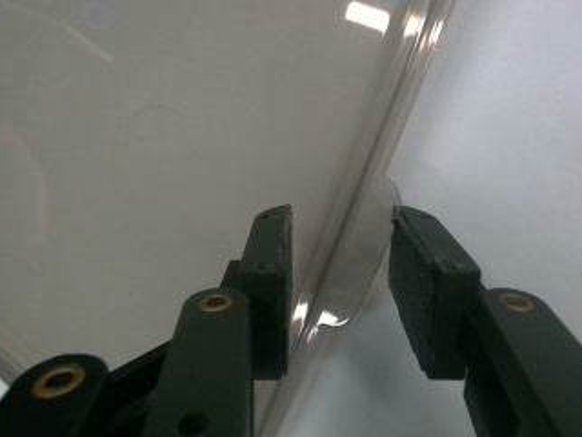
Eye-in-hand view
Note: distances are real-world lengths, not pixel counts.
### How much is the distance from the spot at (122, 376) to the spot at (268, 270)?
roughly 0.029 meters

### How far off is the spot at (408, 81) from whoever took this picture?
Looks like 0.109 meters.

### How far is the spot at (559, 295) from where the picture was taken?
About 0.093 meters.

